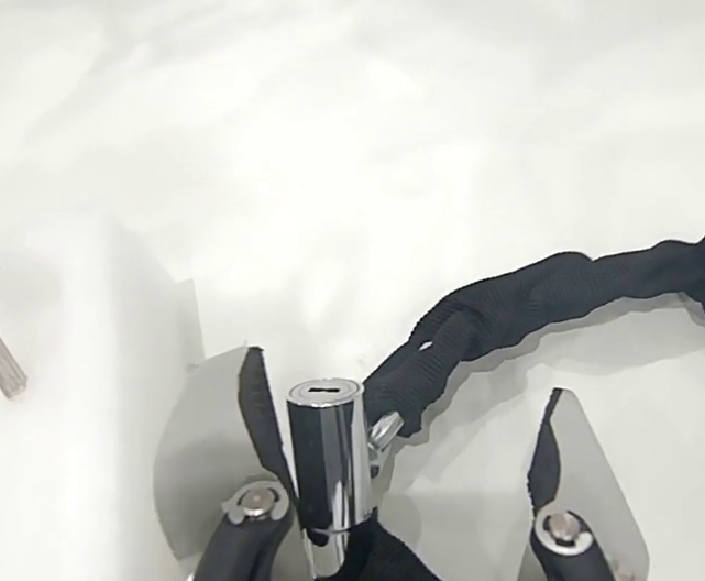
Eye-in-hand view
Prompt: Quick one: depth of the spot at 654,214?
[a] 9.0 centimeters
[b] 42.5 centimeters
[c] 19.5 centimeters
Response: c

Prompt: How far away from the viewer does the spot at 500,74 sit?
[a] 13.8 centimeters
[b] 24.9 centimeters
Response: b

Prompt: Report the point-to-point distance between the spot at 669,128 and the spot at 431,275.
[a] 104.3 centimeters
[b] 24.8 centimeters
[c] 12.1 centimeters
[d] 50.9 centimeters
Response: c

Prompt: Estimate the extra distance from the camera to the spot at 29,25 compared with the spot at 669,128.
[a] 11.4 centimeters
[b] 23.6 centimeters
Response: a

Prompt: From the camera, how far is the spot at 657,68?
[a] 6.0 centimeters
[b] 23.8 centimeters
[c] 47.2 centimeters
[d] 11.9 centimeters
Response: b

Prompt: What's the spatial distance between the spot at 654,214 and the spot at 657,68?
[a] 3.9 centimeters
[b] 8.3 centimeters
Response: b

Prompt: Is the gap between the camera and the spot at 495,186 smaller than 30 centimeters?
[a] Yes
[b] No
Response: a

